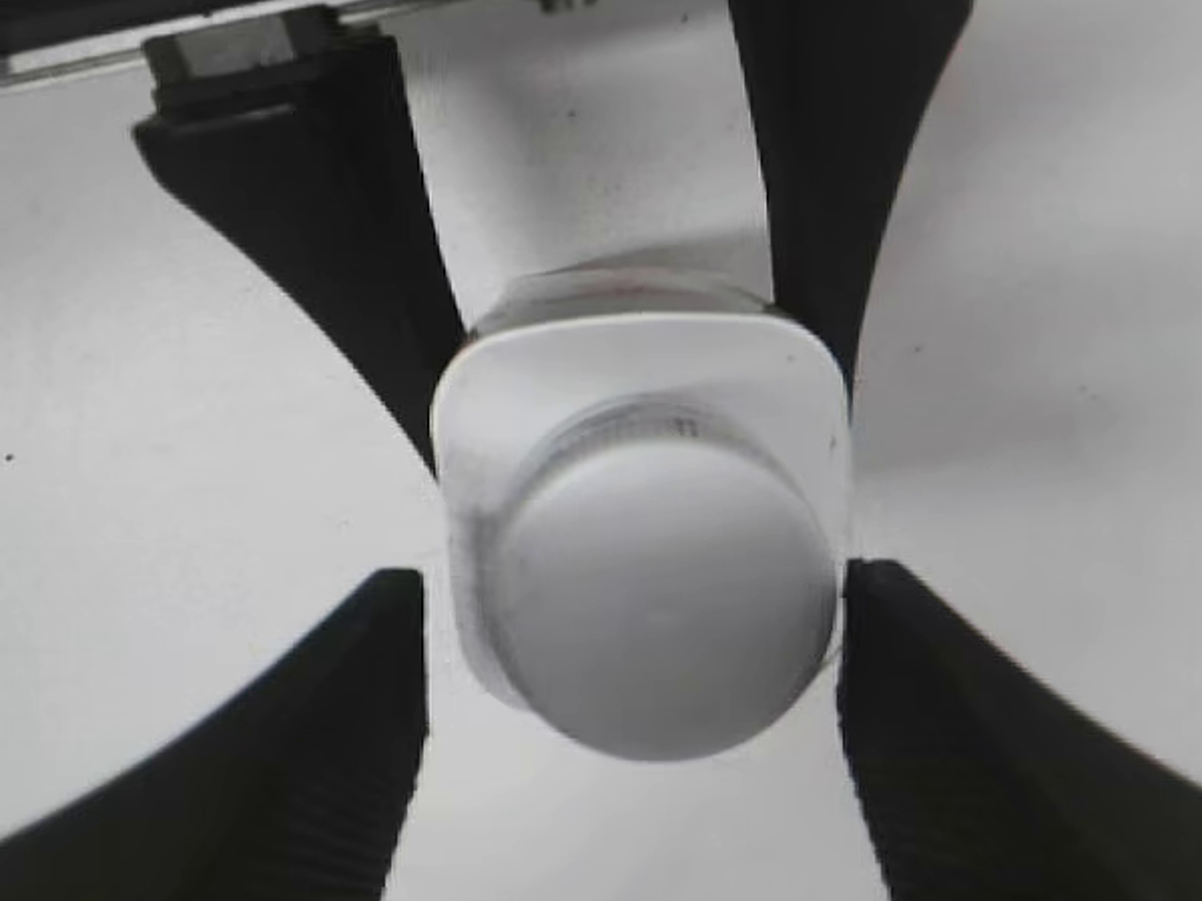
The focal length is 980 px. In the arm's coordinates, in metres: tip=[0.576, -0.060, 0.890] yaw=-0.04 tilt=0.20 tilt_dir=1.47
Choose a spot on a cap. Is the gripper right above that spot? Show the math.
Cap: pixel (663, 611)
Going straight down, the gripper lands at: (637, 640)
Offset right in the picture ≈ 0.002 m
Offset up in the picture ≈ 0.013 m
Picture right, in the arm's axes = (cos(yaw), sin(yaw)) = (cos(-0.04), sin(-0.04)) = (0.999, -0.040)
Picture up, in the arm's axes = (-sin(yaw), cos(yaw)) = (0.040, 0.999)
Move = offset right * picture right + offset up * picture up = 0.002 * (0.999, -0.040) + 0.013 * (0.040, 0.999) = (0.003, 0.013) m
New position = tip + move = (0.576, -0.060) + (0.003, 0.013) = (0.579, -0.047) m
Length of the move = sqrt(0.003^2 + 0.013^2) = 0.013 m
Lined up (within 0.02 m)? 0.013 < 0.02, so yes
